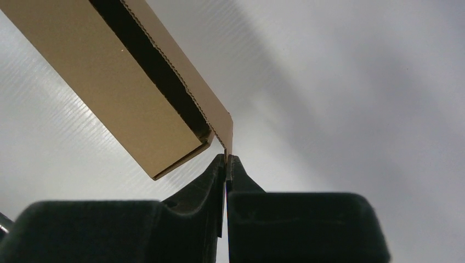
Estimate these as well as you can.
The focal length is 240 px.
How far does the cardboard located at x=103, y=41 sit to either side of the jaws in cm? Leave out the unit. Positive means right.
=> -7.3
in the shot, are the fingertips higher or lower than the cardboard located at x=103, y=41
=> lower
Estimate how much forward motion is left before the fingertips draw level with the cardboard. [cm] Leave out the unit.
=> 4.9
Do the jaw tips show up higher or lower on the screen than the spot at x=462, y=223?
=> higher
